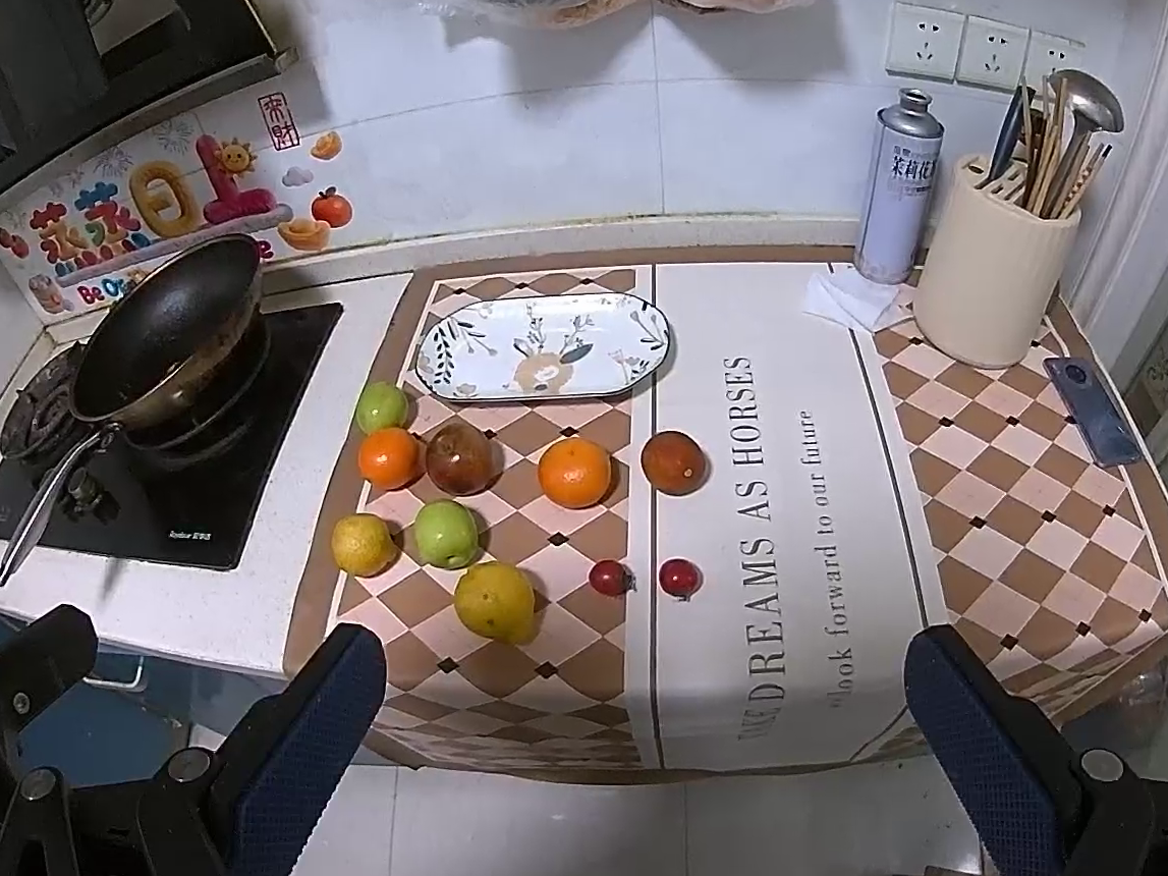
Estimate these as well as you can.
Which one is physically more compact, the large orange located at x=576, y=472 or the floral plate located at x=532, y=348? large orange
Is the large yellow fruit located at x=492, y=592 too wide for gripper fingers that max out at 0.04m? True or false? True.
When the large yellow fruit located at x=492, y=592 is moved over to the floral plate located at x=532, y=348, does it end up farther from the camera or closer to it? farther
